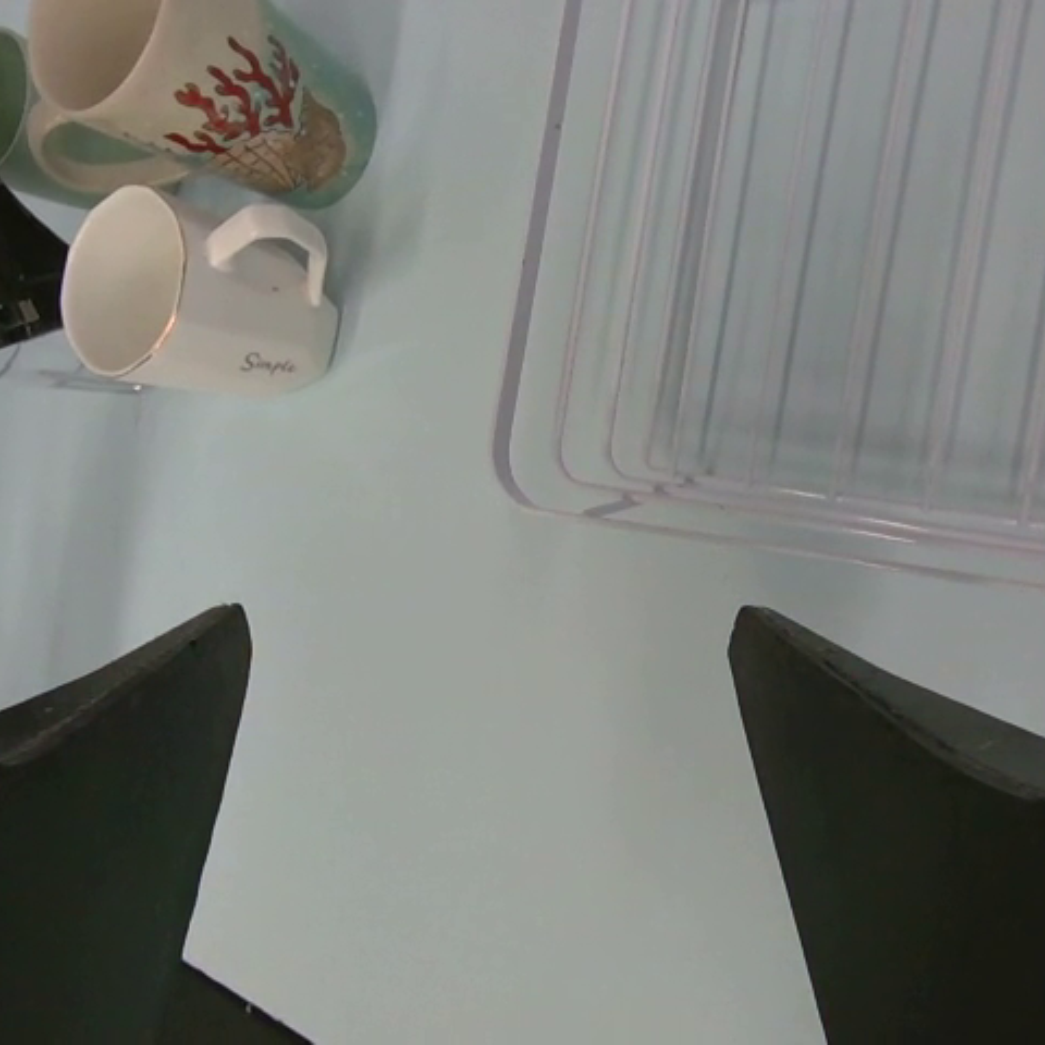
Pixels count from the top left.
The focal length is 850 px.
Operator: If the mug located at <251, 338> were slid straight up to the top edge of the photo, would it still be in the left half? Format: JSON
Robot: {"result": "yes"}
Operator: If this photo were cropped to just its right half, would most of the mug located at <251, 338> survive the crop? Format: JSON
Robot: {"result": "no"}
